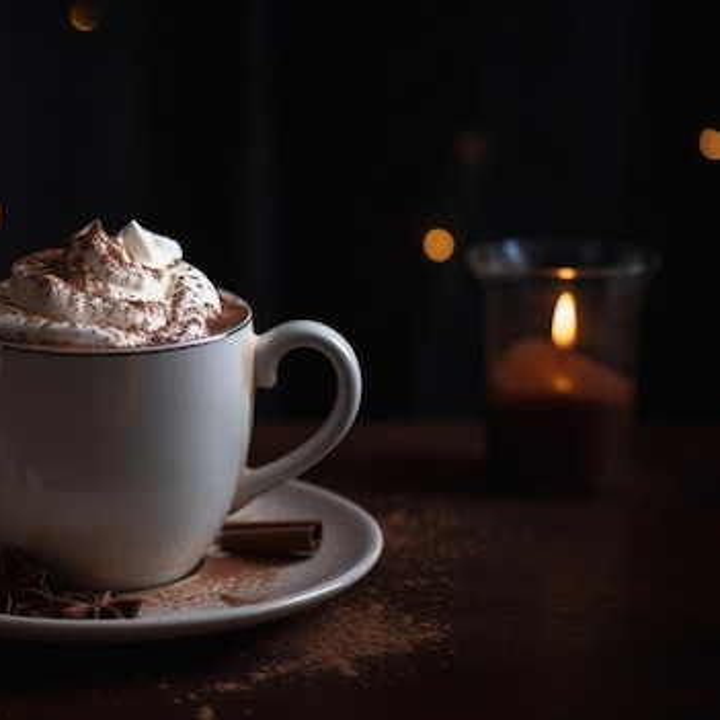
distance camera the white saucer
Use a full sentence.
Relative to the camera, the white saucer sits at a depth of 65.8 cm.
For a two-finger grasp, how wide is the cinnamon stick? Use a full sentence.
The cinnamon stick has a width of 0.9 cm.
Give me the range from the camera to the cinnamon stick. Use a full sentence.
The cinnamon stick lies at roughly 69.2 cm from the camera.
